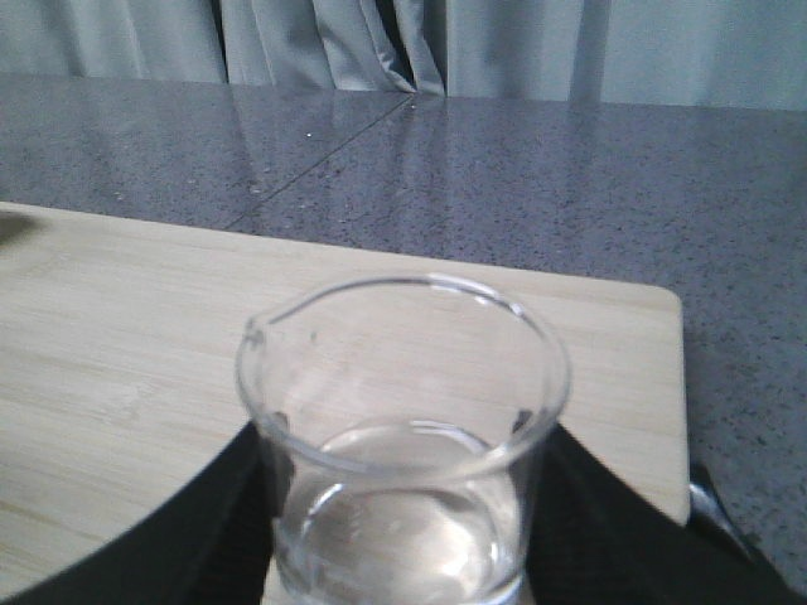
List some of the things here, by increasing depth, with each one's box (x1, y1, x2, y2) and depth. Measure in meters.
- light wooden board: [0, 203, 688, 597]; 0.204 m
- gray curtain: [0, 0, 807, 110]; 0.463 m

